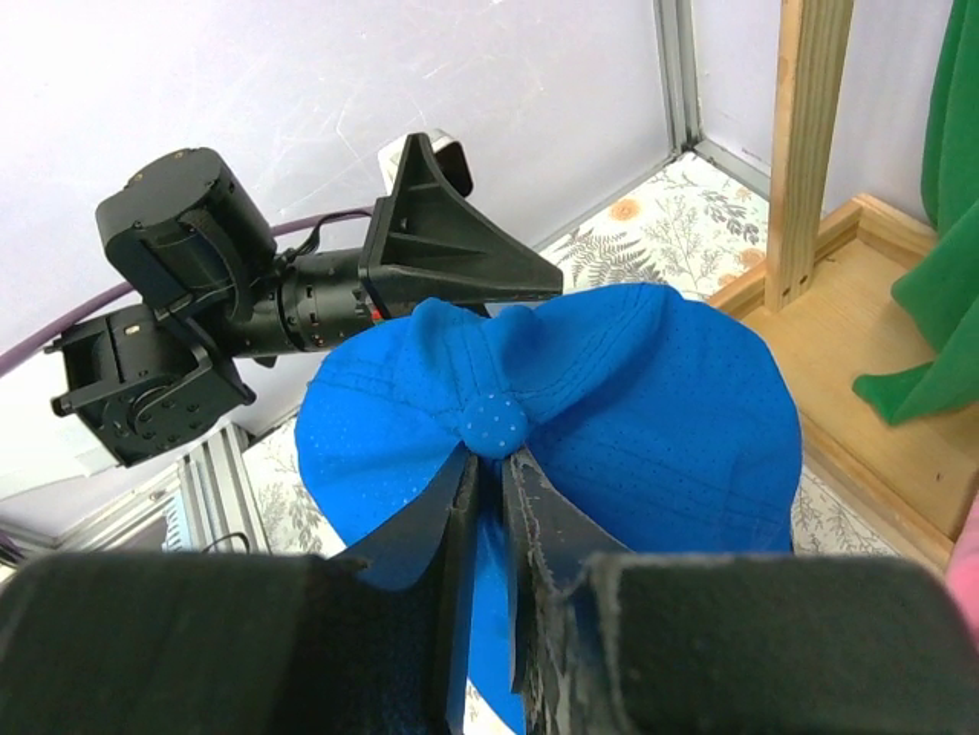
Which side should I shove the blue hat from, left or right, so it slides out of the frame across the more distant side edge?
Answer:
Right.
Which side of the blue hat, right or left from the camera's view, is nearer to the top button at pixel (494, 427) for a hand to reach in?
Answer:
Left.
